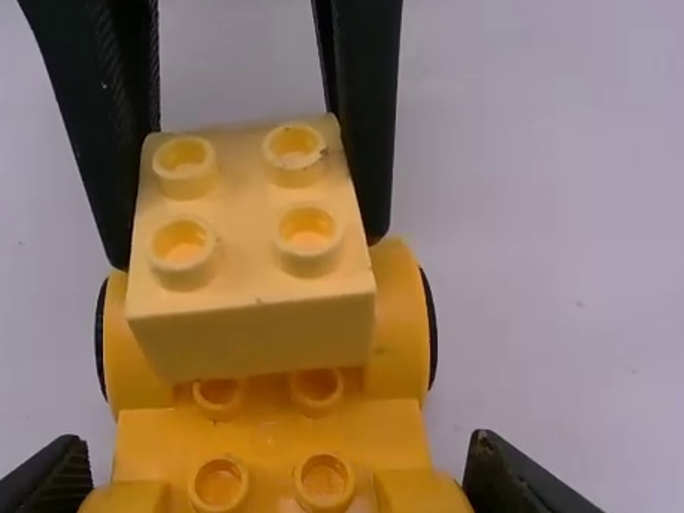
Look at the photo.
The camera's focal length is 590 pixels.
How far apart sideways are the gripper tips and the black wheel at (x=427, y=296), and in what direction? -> 2.8 cm to the right.
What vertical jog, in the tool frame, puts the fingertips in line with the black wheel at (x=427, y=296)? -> 1.9 cm up.
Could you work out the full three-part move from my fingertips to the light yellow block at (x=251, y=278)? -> 0.3 cm to the left, then 3.5 cm up, then 0.1 cm back.
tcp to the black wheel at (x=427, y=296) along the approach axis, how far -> 2.3 cm.
